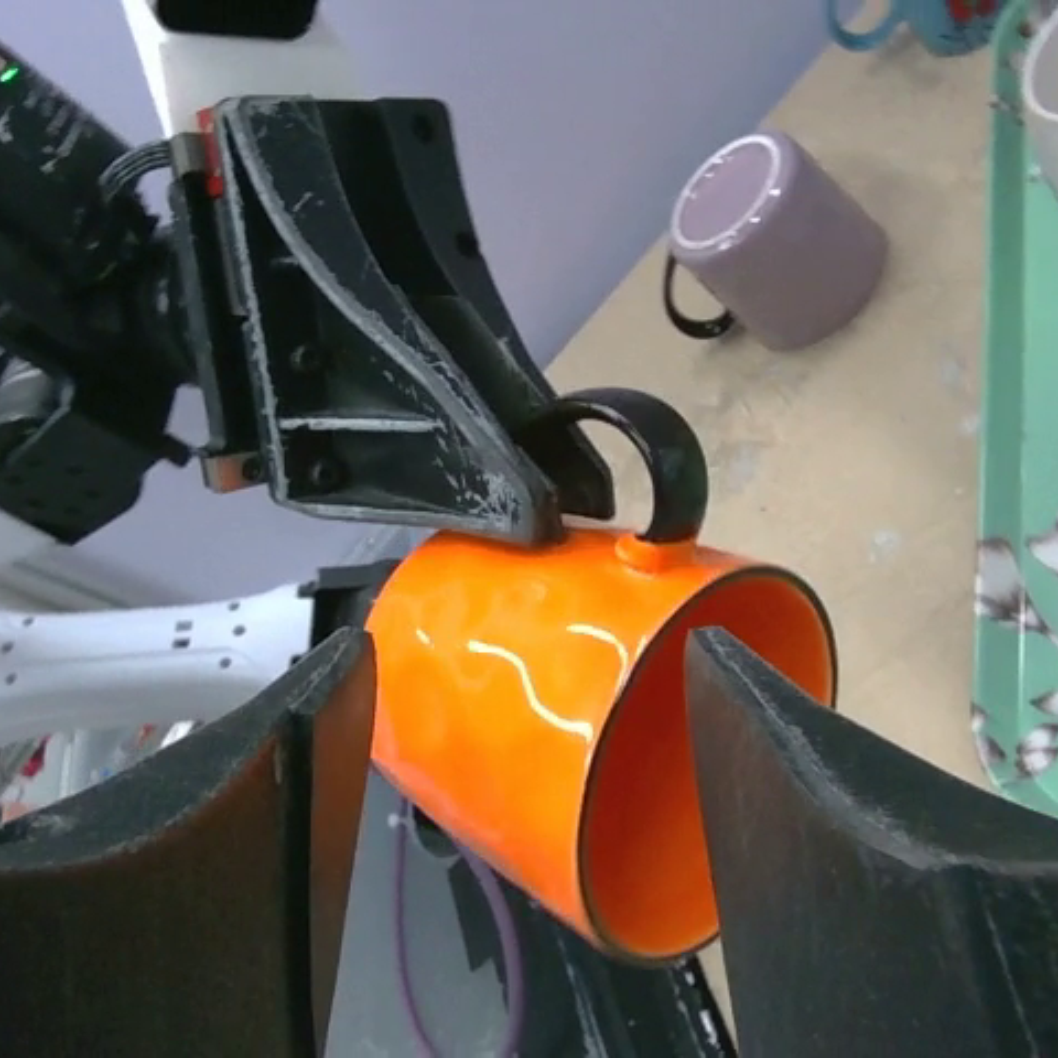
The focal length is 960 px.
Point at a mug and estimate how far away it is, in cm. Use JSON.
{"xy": [532, 739], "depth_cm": 18.1}
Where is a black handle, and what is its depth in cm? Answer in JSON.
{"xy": [699, 329], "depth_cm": 58.5}
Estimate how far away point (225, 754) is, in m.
0.092
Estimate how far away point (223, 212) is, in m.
0.235
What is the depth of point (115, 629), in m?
0.492
